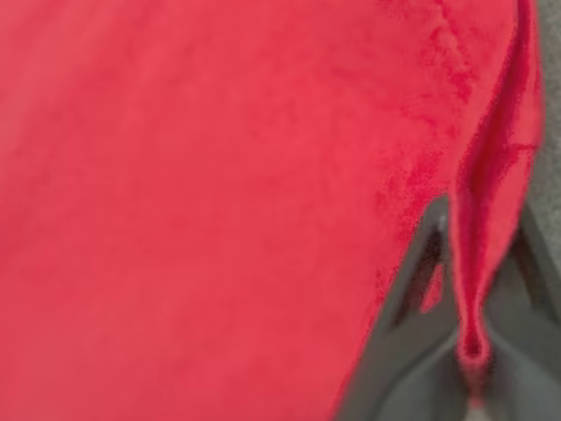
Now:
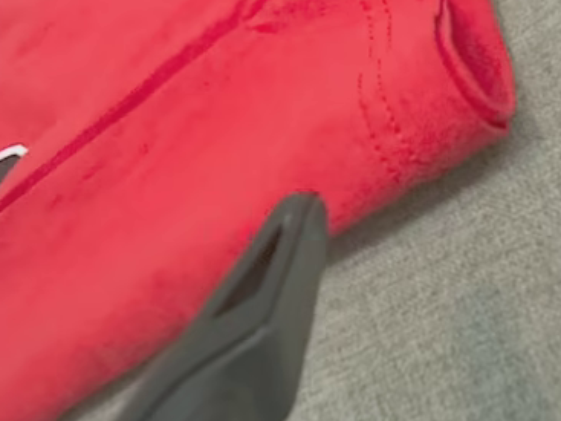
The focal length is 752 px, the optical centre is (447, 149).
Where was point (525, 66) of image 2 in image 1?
out of view
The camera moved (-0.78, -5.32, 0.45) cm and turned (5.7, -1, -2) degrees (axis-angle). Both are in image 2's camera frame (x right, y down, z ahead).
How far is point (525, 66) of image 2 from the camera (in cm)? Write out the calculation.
Match in image 1: out of view, so can't triangulate
Depth by eye ≈ 13.2 cm
